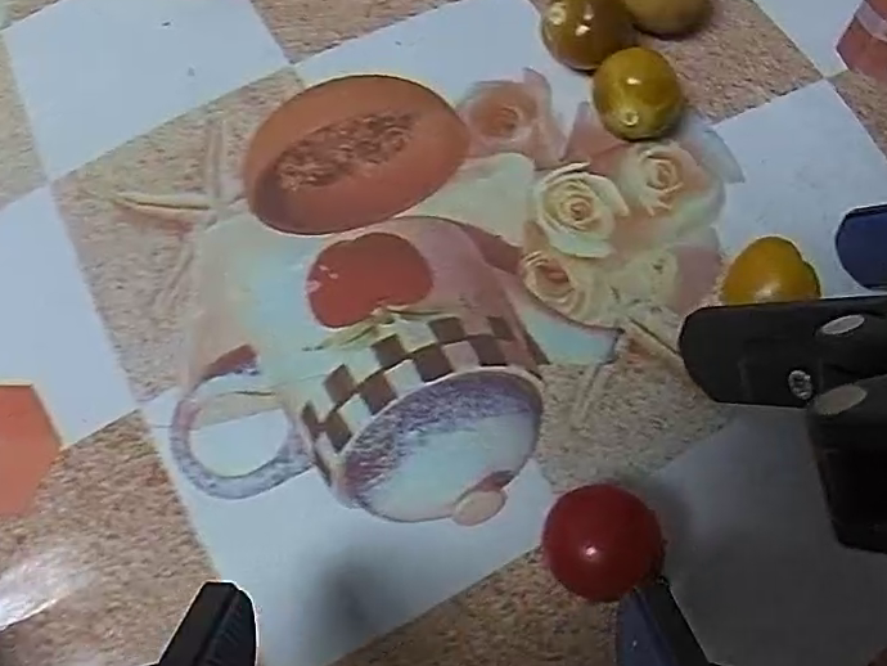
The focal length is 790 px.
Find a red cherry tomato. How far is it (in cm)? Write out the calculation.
Position in the image: (600, 540)
Edges: (548, 571), (654, 512)
Size in the image = sqrt((654 - 548)^2 + (571 - 512)^2) = 121 px
True size: about 2.2 cm
Distance from the camera = focal length * true size / size in the image = 790 * 2.2 / 121 = 14.4 cm
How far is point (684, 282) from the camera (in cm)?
17.1
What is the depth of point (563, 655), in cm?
14.7
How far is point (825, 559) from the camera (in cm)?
15.4
